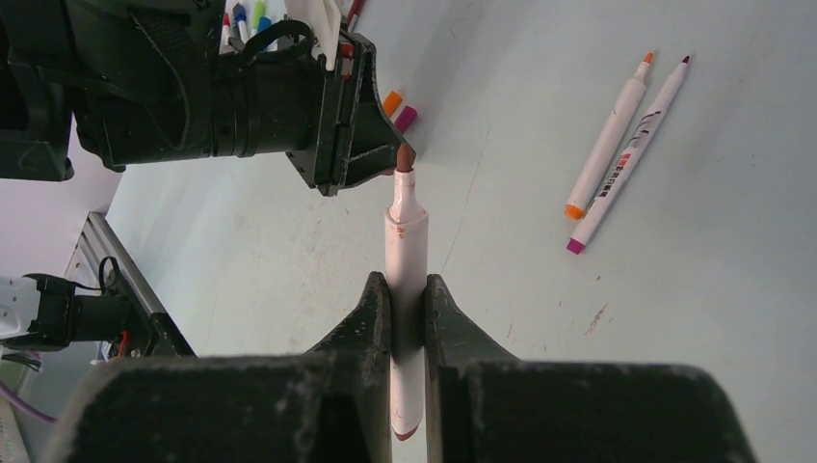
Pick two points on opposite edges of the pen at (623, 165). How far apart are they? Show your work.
Real span ≈ 13.4 cm
Opposite edges: (572, 252), (689, 57)
Apparent span = √((689 - 572)² + (252 - 57)²) = 227 px
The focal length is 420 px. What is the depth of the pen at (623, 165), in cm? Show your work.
Distance from the camera = focal length × real span / apparent span = 420 × 13.4 / 227 = 24.8 cm
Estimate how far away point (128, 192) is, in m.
0.702
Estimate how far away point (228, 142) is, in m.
0.226
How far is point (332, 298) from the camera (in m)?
0.378
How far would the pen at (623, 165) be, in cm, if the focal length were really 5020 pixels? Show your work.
Distance from the camera = focal length × real span / apparent span = 5020 × 13.4 / 227 = 296.3 cm
